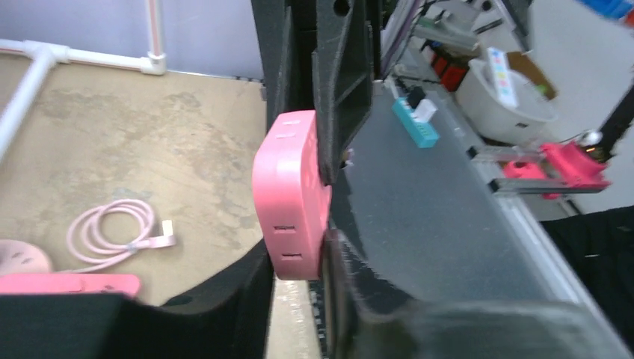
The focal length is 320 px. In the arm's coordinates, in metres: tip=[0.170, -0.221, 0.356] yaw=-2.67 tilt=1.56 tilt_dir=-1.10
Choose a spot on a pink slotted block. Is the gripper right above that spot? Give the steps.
Pink slotted block: pixel (291, 196)
Going straight down, the gripper lands at: (304, 235)
Error right in the picture ≈ -0.014 m
Error up in the picture ≈ -0.016 m, ignoring height (the point only appears above the landing spot because of the viewpoint)
Picture right, in the arm's axes = (cos(yaw), sin(yaw)) = (cos(-2.67), sin(-2.67)) = (-0.891, -0.454)
Picture up, in the arm's axes = (-sin(yaw), cos(yaw)) = (0.454, -0.891)
Move = error right * picture right + error up * picture up = -0.014 * (-0.891, -0.454) + (-0.016) * (0.454, -0.891) = (0.005, 0.021) m
Target = tip + move = (0.170, -0.221) + (0.005, 0.021) = (0.175, -0.200) m
Length of the move = sqrt(0.005^2 + 0.021^2) = 0.022 m
Lined up (within 0.02 m)? 0.022 >= 0.02, so no
